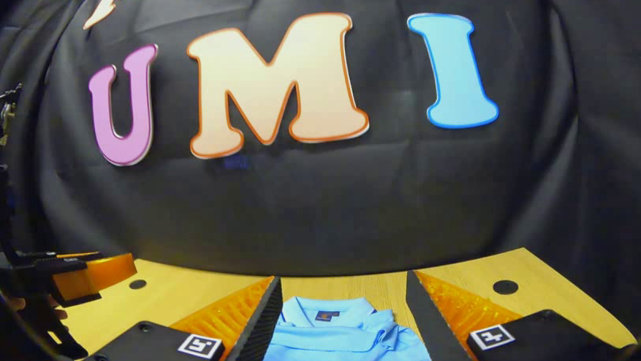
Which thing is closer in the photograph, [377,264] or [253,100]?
[253,100]

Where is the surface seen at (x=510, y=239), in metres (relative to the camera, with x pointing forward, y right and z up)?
(0.507, 0.489, -0.184)

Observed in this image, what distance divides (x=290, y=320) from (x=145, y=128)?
1.696 ft

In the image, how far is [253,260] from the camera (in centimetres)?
52.1

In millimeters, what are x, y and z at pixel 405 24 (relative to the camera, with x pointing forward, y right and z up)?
(409, 171, 369)

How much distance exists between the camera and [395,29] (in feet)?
1.353

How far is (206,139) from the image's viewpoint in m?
0.450

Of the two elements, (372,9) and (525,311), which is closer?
(525,311)

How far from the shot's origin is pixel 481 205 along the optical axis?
0.478 metres

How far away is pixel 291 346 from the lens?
1.027ft

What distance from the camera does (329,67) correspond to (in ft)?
1.400

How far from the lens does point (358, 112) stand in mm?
442

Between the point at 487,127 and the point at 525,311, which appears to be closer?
the point at 525,311

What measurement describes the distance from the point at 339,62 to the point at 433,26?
23.7 cm

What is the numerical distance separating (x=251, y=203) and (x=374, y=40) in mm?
441

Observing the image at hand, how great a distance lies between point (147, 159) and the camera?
461mm

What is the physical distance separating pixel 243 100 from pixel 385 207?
359 millimetres

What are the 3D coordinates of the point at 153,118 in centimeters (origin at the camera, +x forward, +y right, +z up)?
(44.3, -36.3, 14.4)

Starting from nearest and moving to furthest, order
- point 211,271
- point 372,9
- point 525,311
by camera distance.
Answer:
point 525,311, point 372,9, point 211,271

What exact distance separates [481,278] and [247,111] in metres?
0.602

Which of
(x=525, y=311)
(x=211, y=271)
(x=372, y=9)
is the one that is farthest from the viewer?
(x=211, y=271)

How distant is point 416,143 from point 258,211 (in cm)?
34.3

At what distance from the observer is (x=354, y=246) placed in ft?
1.647
